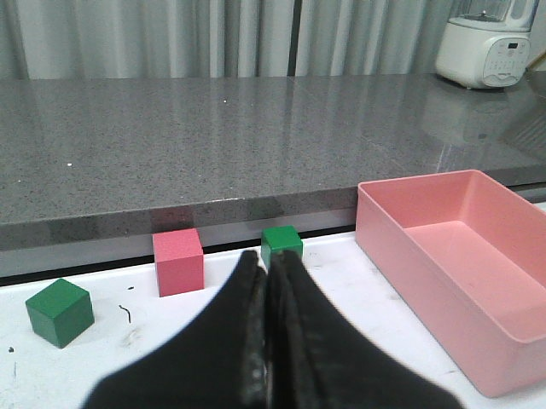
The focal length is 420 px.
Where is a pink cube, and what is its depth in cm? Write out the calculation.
Position in the image: (177, 249)
Endpoints: (175, 230), (183, 291)
Size in pixels = sqrt((183 - 175)^2 + (291 - 230)^2) = 62 px
Actual size: about 8.2 cm
Depth = focal length * actual size / size in pixels = 420 * 8.2 / 62 = 55.5 cm
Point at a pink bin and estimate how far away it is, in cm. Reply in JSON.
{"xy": [455, 240], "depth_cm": 70.9}
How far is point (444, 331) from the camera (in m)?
0.497
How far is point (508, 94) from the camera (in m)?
1.203
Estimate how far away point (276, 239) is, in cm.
59.6
